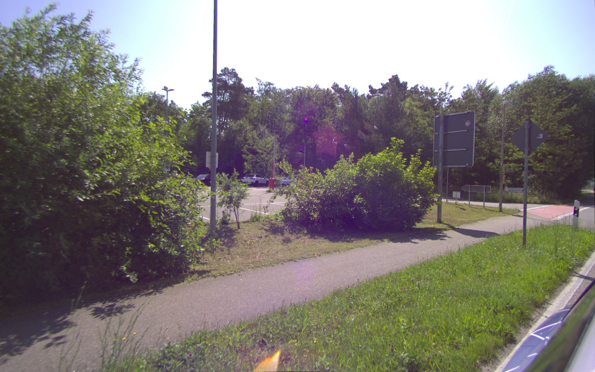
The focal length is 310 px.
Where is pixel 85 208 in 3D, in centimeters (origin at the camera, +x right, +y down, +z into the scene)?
(-300, 36, 443)

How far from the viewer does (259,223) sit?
10.1m

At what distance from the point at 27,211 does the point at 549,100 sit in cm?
3995

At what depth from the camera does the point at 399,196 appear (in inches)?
473

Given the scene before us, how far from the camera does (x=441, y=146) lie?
13525mm

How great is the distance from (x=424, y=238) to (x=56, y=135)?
898 cm

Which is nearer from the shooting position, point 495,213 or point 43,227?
point 43,227

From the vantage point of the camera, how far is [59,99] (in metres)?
4.65

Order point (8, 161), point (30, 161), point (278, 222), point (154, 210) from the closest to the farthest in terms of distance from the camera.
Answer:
point (30, 161) < point (8, 161) < point (154, 210) < point (278, 222)

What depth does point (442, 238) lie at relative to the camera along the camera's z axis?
911 centimetres

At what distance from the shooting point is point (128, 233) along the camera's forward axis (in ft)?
19.4

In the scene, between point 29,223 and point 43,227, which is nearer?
point 29,223

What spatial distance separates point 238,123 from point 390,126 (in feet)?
76.8

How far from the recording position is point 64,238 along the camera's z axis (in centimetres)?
404

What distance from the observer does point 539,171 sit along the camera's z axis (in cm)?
3069

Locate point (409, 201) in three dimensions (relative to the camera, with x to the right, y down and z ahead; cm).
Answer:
(395, 63, 1046)

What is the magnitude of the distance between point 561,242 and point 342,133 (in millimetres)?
33625

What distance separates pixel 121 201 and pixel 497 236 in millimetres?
9267

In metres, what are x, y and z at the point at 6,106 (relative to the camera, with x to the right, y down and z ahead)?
(-4.39, -1.12, 4.70)

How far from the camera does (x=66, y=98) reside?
503 cm

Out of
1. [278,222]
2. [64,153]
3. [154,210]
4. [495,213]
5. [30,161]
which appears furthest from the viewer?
[495,213]

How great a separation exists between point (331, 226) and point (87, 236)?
299 inches

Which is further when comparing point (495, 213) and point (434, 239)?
point (495, 213)
